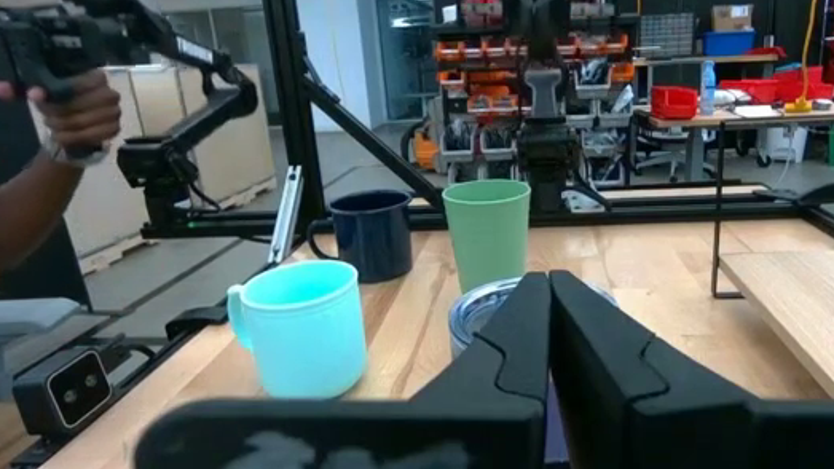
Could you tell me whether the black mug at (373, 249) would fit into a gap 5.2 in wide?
Yes

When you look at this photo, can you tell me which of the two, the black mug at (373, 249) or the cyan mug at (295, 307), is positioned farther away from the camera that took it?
The black mug

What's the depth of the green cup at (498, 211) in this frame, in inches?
18.3 in

